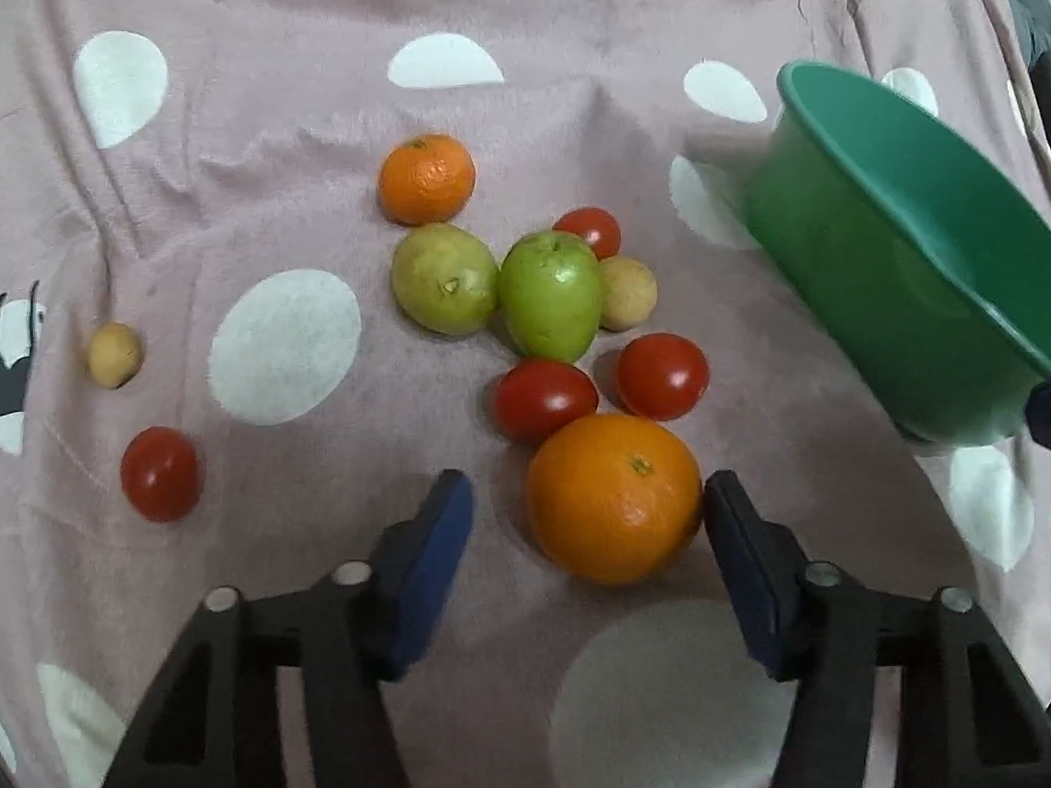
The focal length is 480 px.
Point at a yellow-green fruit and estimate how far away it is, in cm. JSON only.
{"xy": [444, 278], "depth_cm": 14.4}
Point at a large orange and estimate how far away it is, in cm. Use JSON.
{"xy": [613, 497], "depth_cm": 10.4}
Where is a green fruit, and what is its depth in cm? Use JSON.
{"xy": [550, 305], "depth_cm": 14.2}
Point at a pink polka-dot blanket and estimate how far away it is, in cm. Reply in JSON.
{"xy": [515, 44], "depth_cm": 25.1}
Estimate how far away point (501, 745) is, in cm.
8.8
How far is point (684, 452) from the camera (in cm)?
11.6
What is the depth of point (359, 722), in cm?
4.2
